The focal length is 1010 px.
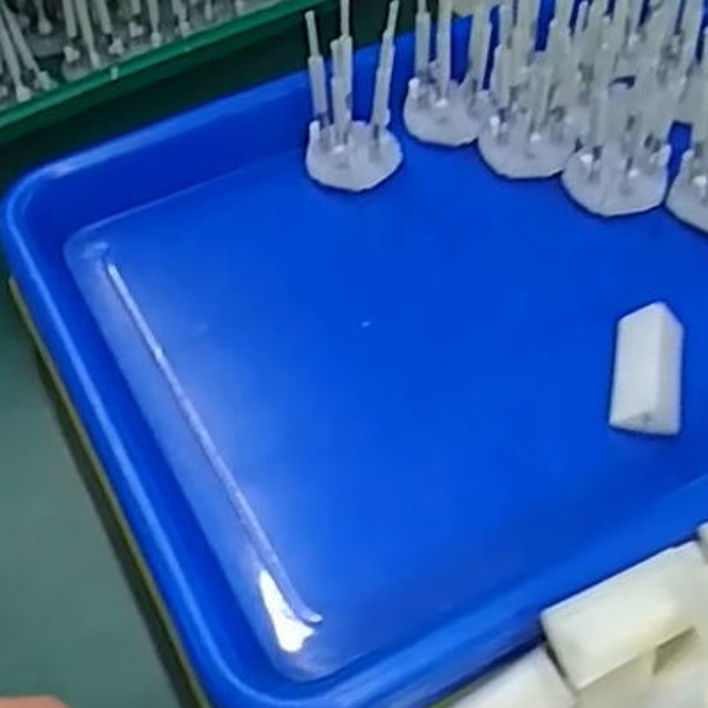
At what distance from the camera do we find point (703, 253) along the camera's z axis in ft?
1.290

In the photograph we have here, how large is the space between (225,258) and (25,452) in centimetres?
33.3

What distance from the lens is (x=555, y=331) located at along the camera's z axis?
37.4 centimetres

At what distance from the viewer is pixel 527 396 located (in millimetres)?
358

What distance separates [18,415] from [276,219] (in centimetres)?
32.3

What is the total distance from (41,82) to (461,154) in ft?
0.741

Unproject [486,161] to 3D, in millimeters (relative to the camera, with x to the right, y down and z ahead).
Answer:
(55, -81, 426)

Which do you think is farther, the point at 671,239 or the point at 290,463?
the point at 671,239

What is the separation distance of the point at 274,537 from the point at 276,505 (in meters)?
0.012

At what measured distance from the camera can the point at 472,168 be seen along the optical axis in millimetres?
428

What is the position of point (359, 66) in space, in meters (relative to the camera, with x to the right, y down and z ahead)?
(0.002, -0.125, 0.434)

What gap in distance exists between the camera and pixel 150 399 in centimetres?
36.2

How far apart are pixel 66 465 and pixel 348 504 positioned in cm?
38.9

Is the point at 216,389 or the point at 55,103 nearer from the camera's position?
the point at 216,389

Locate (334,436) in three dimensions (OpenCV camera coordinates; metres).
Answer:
(-0.007, 0.029, 0.351)

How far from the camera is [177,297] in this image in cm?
39.3

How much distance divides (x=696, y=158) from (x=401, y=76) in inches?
5.03

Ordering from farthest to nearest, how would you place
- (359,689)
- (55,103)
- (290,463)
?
(55,103) → (290,463) → (359,689)

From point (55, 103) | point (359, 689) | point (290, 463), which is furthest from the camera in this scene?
point (55, 103)

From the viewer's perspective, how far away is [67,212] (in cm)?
40.2

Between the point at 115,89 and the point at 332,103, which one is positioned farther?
the point at 115,89

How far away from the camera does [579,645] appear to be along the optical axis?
26.2 cm

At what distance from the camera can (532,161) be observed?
417 mm
